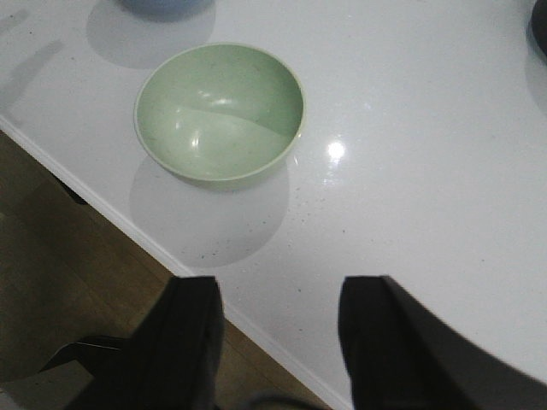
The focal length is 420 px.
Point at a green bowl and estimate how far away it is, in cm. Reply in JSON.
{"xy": [219, 110], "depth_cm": 37.9}
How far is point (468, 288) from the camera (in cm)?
32.6
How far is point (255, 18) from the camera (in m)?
0.454
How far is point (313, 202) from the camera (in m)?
0.357
